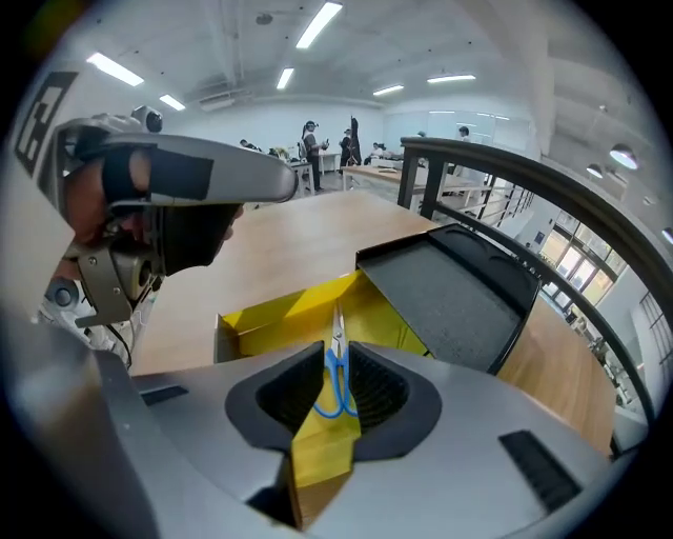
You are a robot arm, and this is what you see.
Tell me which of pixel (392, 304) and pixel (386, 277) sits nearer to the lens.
pixel (392, 304)

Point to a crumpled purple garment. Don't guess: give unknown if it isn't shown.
unknown

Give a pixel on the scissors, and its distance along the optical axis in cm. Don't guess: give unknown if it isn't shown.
(338, 380), 15.6 centimetres

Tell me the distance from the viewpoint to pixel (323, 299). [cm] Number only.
23.2

